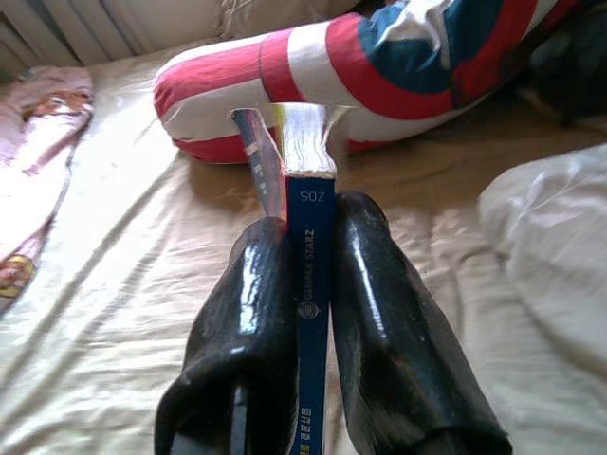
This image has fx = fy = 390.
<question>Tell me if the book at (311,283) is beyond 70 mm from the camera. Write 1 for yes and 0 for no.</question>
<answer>1</answer>
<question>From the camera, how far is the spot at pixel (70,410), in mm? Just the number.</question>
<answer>451</answer>
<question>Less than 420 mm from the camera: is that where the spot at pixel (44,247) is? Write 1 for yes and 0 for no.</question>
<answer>0</answer>
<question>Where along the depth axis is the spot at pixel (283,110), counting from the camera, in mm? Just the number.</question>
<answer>117</answer>
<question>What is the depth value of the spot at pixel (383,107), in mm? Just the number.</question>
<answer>550</answer>
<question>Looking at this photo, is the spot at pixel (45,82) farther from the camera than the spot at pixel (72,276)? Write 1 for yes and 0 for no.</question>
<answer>1</answer>
